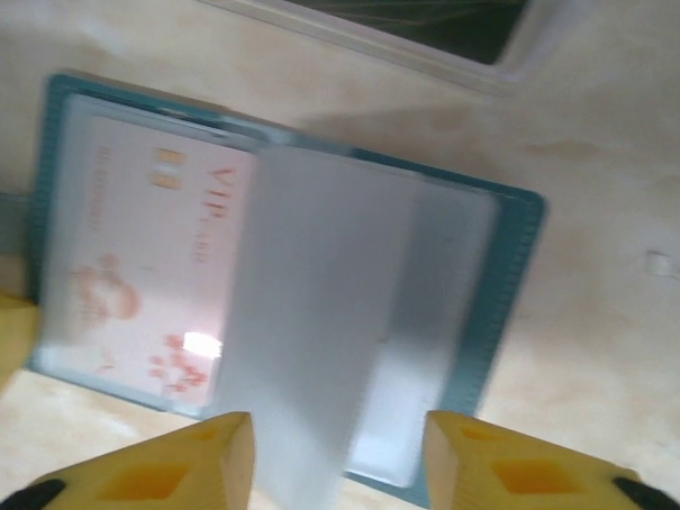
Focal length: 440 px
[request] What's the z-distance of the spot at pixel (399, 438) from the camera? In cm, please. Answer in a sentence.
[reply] The spot at pixel (399, 438) appears at a camera distance of 14.5 cm.
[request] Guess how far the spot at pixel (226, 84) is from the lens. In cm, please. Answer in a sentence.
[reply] The distance between the lens and the spot at pixel (226, 84) is 13.8 cm.
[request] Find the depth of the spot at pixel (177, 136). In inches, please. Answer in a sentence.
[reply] The estimated depth of the spot at pixel (177, 136) from the camera is 5.2 in.
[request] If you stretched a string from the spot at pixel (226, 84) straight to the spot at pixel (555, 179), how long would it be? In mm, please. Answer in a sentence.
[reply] The actual distance between the spot at pixel (226, 84) and the spot at pixel (555, 179) is close to 105 mm.
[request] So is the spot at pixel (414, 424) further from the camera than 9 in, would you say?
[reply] nope
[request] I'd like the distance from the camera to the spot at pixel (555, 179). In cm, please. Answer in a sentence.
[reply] In this image, the depth of the spot at pixel (555, 179) is roughly 13.4 cm.
